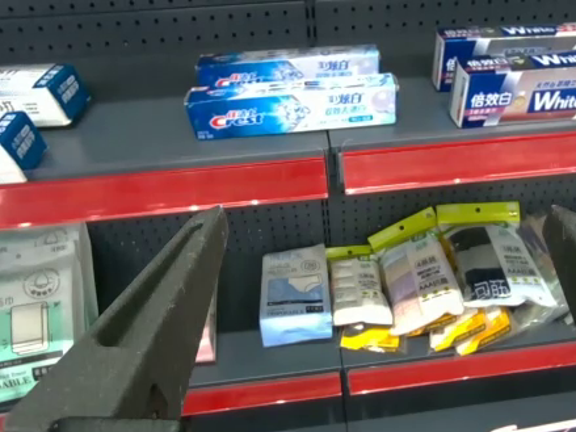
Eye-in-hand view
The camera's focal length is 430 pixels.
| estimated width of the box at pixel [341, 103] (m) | 0.047 |
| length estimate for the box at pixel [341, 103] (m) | 0.200 |
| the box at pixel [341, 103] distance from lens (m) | 0.416 |
